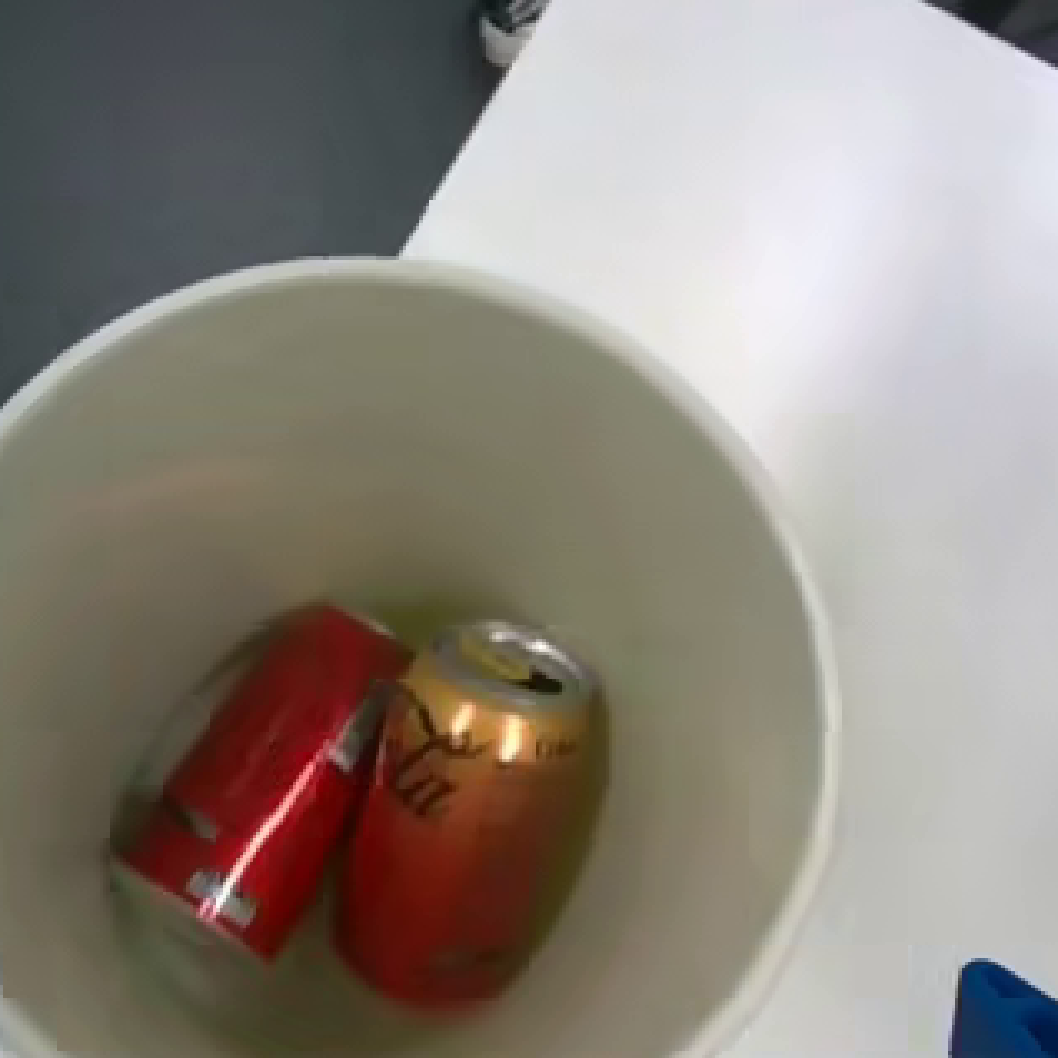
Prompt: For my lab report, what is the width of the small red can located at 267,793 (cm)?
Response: 6.1cm

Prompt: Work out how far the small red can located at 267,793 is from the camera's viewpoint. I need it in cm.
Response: 43.9cm

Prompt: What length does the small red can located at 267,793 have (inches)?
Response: 4.6in

